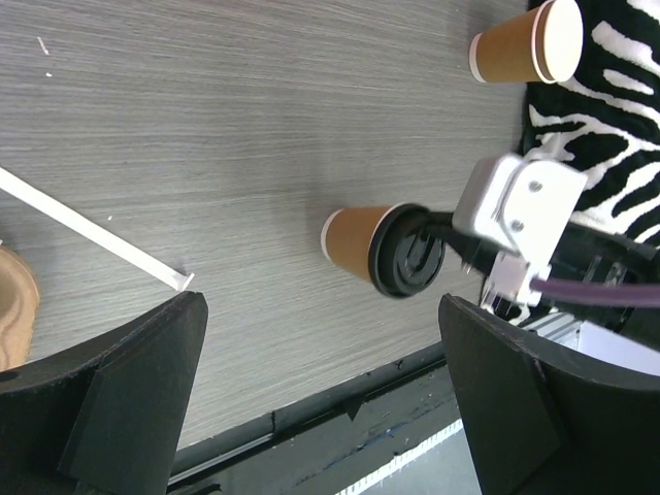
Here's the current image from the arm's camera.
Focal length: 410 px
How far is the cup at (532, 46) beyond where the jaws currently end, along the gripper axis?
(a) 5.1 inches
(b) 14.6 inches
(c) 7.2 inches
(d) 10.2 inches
(b)

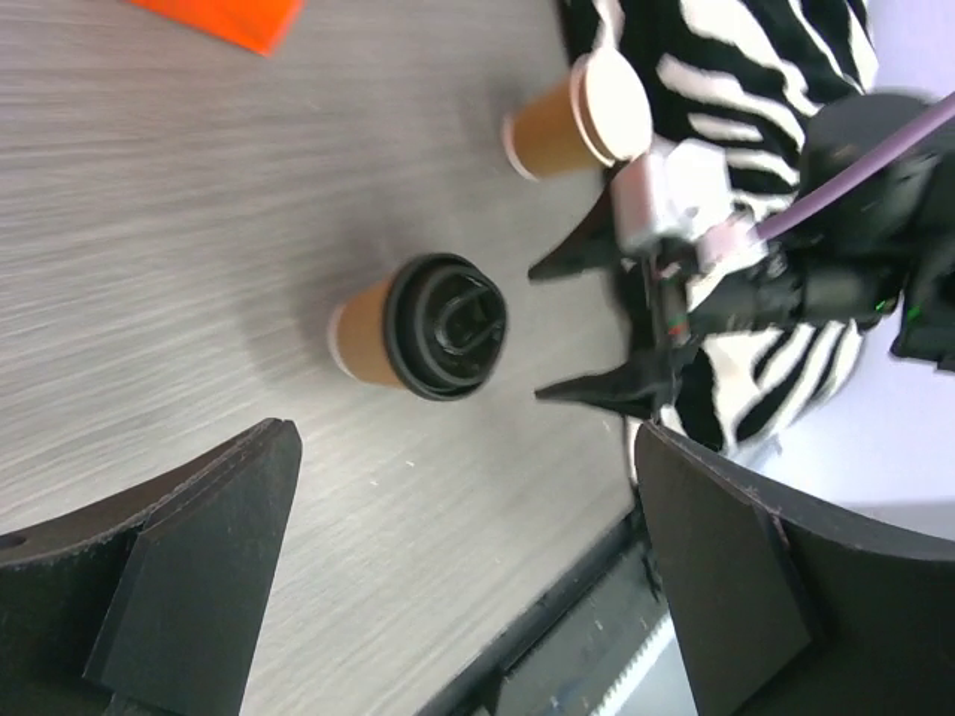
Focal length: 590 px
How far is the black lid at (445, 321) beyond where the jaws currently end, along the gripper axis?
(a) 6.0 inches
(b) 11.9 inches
(a)

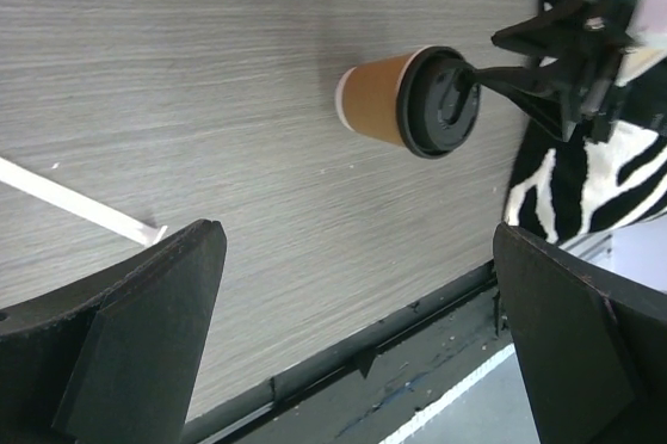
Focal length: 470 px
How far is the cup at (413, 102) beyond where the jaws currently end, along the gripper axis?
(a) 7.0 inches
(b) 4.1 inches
(a)

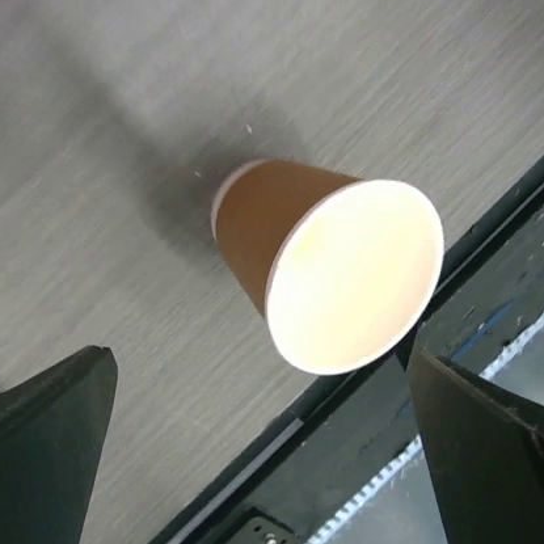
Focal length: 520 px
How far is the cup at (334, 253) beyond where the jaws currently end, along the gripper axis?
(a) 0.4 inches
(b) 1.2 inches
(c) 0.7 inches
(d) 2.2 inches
(d)

